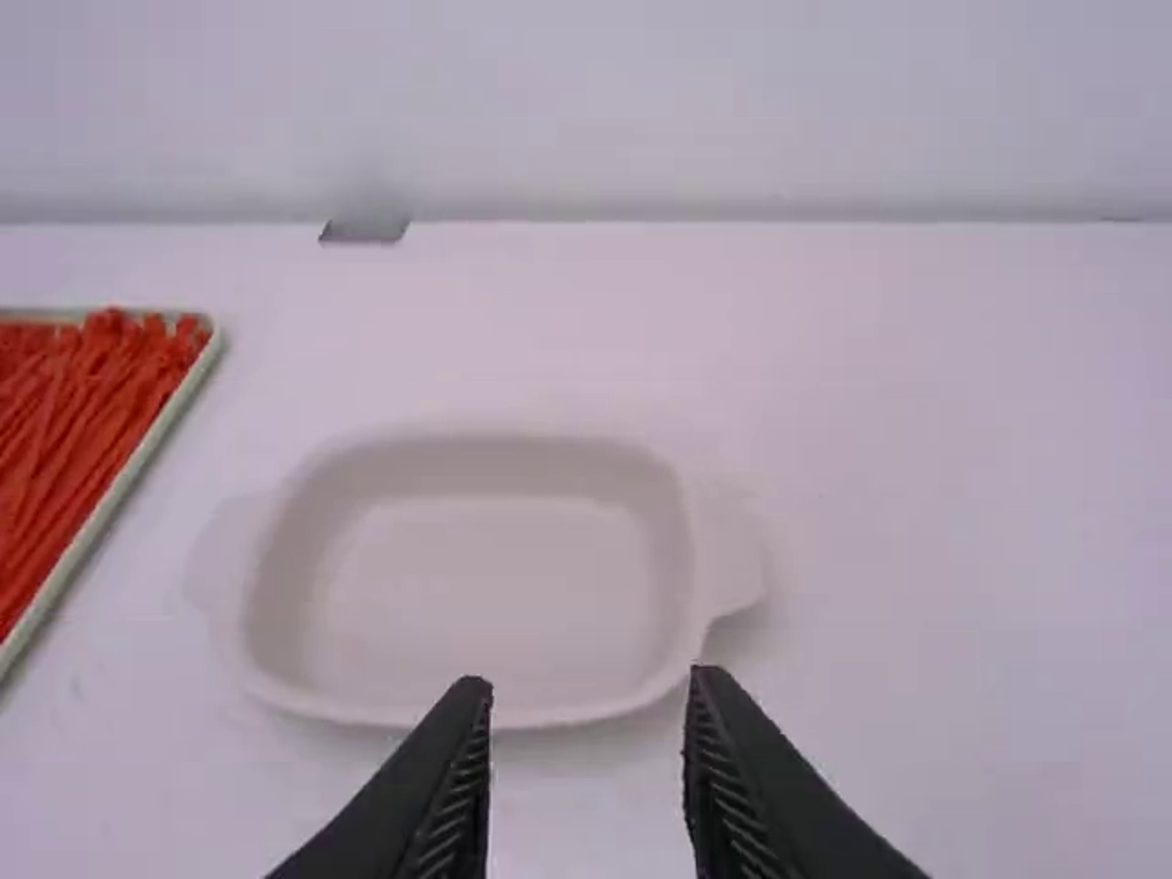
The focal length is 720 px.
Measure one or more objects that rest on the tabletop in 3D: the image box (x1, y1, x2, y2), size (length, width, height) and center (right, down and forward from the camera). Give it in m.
- white baking dish: [201, 423, 764, 729]; [0.227, 0.142, 0.040]; [-0.043, 0.057, 0.313] m

